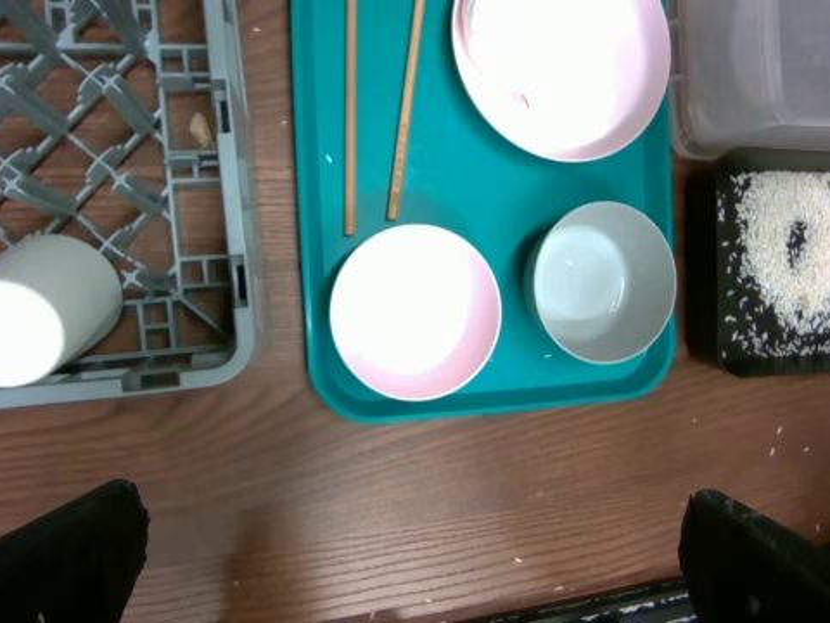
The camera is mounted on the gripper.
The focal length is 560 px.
1. Jaw opening for the pink bowl at column 415, row 308, in cm? A rough figure will do. Format: JSON
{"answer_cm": 12}
2. Order the teal tray and the white cup at column 35, row 308 by distance to the camera: which is closest? Format: JSON
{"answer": "white cup"}
3. If I'm looking through this camera, how far away is the pink bowl at column 415, row 308, in cm? A rough figure will do. Format: JSON
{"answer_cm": 41}
